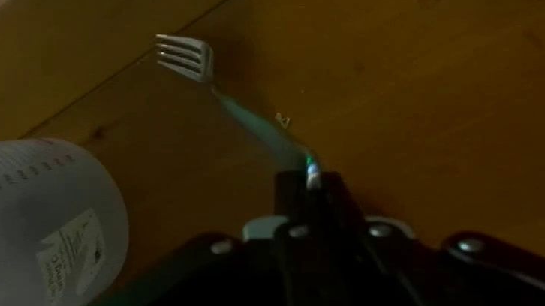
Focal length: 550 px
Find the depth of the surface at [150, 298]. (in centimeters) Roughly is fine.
Looks like 10 centimeters.
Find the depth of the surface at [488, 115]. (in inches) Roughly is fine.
10 inches from the camera.
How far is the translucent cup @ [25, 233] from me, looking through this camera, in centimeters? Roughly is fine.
Estimated at 25 centimeters.
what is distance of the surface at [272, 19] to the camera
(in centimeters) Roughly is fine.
Close to 28 centimeters.
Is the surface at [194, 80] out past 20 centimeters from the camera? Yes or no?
Yes.
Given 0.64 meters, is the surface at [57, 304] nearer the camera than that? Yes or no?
Yes.
